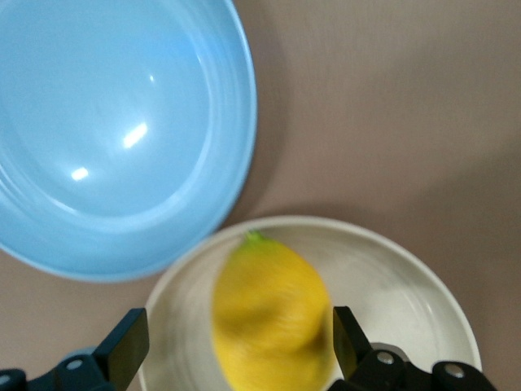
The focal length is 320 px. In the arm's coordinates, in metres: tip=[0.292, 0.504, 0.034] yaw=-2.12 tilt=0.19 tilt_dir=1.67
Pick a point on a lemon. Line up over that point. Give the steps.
Lemon: pixel (273, 318)
Spot straight below the gripper: (241, 311)
Error right in the picture ~ 0.017 m
Error up in the picture ~ 0.003 m
Picture right, in the arm's axes = (cos(yaw), sin(yaw)) = (cos(-2.12), sin(-2.12)) = (-0.522, -0.853)
Picture up, in the arm's axes = (-sin(yaw), cos(yaw)) = (0.853, -0.522)
Move = error right * picture right + error up * picture up = 0.017 * (-0.522, -0.853) + 0.003 * (0.853, -0.522) = (-0.006, -0.016) m
New position = tip + move = (0.292, 0.504) + (-0.006, -0.016) = (0.286, 0.488) m
Length of the move = sqrt((-0.006)**2 + (-0.016)**2) = 0.017 m
Lined up to begin with (within 0.02 m)? 0.017 < 0.02, so yes
